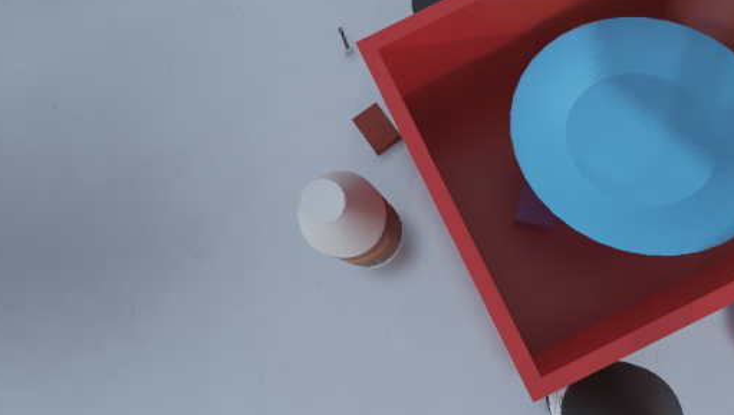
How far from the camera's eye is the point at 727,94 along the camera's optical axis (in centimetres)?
55.6

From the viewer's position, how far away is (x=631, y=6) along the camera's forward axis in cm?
66.7

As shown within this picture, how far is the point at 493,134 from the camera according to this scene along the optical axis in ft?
2.331

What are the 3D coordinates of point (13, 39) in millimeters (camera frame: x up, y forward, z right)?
(171, 807, -355)

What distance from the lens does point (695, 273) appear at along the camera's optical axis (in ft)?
2.176

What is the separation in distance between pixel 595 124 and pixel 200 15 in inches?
16.56

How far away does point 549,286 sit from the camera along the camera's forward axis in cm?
68.3

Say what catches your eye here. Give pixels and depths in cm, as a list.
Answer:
- plate (648, 135): 55.6 cm
- bottle (349, 220): 54.6 cm

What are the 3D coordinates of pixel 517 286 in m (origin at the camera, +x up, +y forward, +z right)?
(-0.072, 0.687, 0.137)

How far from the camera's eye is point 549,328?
0.678 metres

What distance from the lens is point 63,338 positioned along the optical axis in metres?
0.752

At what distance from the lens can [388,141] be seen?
2.340 feet
